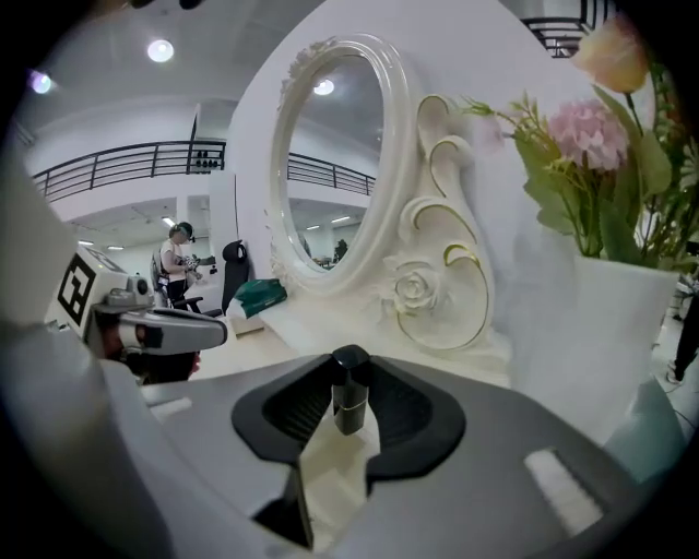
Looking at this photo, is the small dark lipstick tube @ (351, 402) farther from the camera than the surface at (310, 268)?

No.

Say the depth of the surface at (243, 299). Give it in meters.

I'd say 0.387 m.

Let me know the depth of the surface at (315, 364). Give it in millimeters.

It's roughly 89 mm from the lens.

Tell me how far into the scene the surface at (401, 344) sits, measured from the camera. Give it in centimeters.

It's 23.0 cm away.

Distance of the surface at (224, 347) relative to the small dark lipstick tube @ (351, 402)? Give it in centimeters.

Just about 48.5 cm.

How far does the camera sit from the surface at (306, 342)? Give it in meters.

Maybe 0.271 m.

